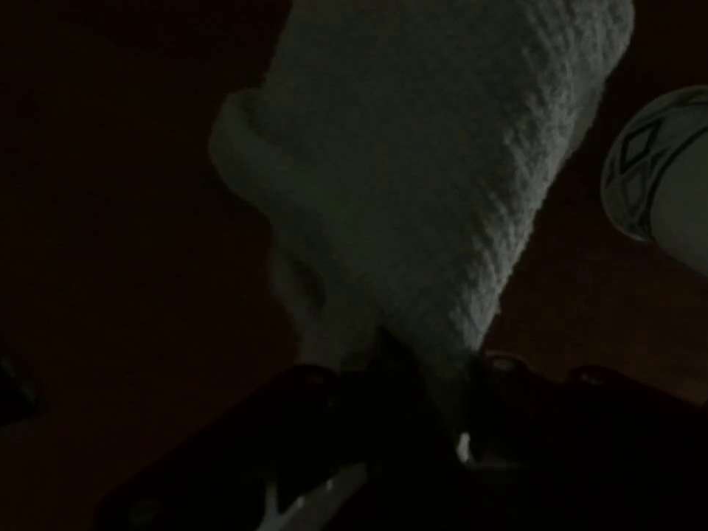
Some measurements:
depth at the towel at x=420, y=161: 13.3 cm
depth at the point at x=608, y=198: 24.7 cm
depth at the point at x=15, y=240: 23.1 cm
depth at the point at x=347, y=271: 14.1 cm
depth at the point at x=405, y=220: 13.4 cm
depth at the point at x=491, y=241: 13.3 cm
